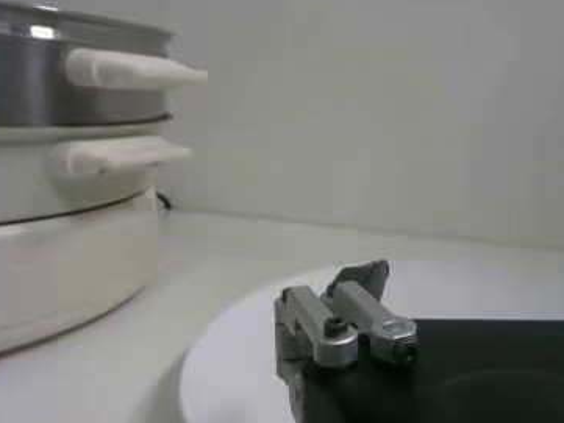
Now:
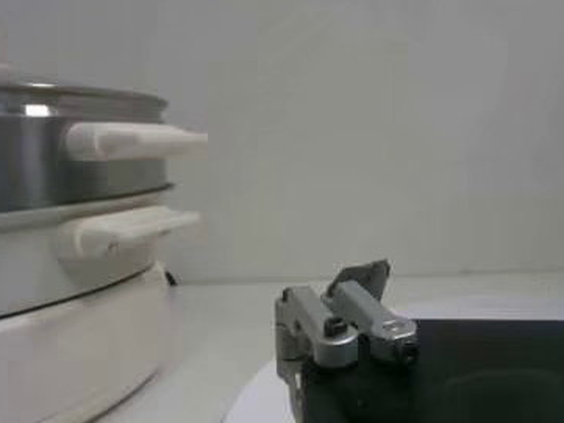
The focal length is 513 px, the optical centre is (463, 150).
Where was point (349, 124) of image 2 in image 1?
[353, 76]
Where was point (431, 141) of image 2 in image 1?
[433, 104]
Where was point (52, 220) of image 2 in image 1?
[47, 140]
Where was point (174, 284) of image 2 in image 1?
[167, 208]
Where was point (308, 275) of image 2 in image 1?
[298, 218]
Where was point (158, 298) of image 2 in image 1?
[147, 223]
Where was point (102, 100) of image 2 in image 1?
[105, 28]
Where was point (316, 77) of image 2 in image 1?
[326, 25]
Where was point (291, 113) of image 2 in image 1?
[298, 57]
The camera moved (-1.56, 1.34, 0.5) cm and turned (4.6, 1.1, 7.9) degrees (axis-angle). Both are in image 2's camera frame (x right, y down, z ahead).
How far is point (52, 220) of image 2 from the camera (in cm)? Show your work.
In image 1: (47, 140)
Lens distortion: small
Corrected for the turn = (47, 140) rotated by (-4.6, -1.1, -7.9) degrees = (33, 241)
Shift in y = 241 - 220 = 21 px
Pixels from centre = 241 - 150 = 91 px
Depth = (focal length × move down - pixels from centre × move ahead) / shift = (513 × 1.34 - 91 × 0.5) / 21 = (687.42 - 45.5) / 21 = 641.92 / 21 = 30.6 cm
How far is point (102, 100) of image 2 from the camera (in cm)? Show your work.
In image 1: (105, 28)
Lens distortion: small
Corrected for the turn = (105, 28) rotated by (-4.6, -1.1, -7.9) degrees = (84, 120)
Shift in y = 120 - 100 = 20 px
Pixels from centre = 120 - 150 = -30 px
Depth = (focal length × move down - pixels from centre × move ahead) / shift = (513 × 1.34 - (-30) × 0.5) / 20 = (687.42 - (-15)) / 20 = 702.42 / 20 = 35.1 cm
